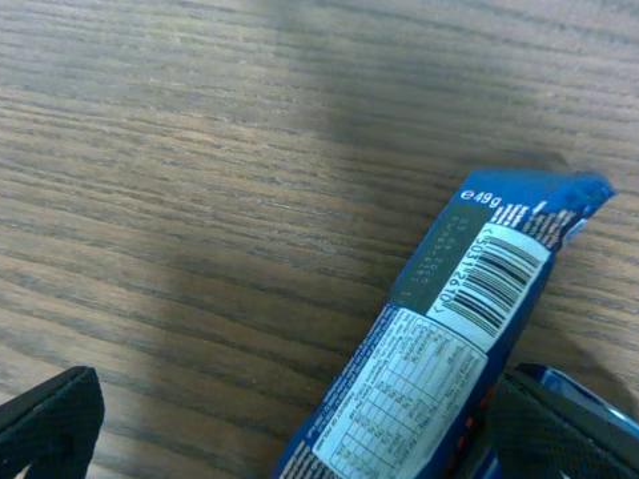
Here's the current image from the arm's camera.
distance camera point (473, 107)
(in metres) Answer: Around 0.152 metres.
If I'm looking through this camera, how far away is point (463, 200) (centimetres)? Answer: Close to 12.2 centimetres.
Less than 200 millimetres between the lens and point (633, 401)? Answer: Yes
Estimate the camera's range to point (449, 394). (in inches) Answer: The depth is 3.9 inches.
